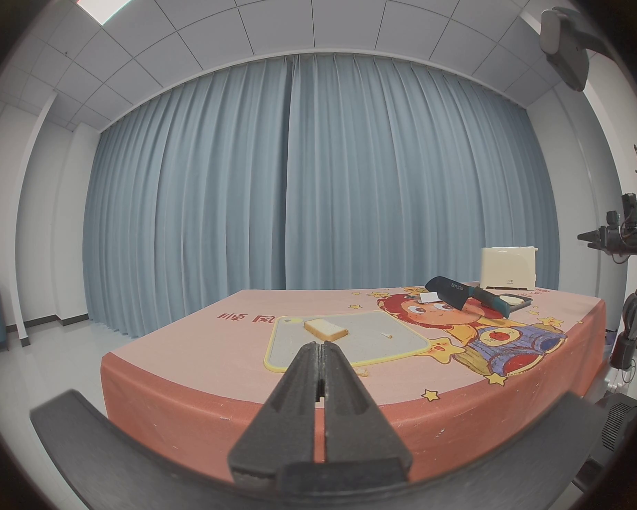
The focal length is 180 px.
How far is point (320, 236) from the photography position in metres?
1.211

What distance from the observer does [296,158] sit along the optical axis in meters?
1.186

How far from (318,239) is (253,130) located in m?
1.016

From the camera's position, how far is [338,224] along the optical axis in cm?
122.1

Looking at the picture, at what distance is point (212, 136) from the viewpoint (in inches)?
47.16

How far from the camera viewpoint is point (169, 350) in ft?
0.722

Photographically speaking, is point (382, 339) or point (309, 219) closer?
point (382, 339)

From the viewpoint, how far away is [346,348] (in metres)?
0.261

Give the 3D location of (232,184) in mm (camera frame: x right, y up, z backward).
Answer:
(-645, 528, -1224)

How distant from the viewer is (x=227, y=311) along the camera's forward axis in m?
0.442

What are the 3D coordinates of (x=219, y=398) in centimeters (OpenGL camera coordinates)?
(-10.5, -15.4, -14.6)

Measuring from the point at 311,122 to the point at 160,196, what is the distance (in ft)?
4.771

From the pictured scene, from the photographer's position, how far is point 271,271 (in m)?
1.185

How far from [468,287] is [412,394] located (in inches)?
13.79

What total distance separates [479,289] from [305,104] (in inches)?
65.06

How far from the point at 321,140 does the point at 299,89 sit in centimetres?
60.2

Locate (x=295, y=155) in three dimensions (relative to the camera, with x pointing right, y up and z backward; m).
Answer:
(-0.159, 0.708, -1.185)

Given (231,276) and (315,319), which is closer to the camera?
(315,319)

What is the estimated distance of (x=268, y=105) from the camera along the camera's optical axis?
121.2 centimetres

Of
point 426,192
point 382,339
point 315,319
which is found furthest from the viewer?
point 426,192

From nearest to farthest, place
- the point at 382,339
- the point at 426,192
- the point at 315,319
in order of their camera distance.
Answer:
1. the point at 382,339
2. the point at 315,319
3. the point at 426,192

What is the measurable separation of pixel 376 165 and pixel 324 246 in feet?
2.305
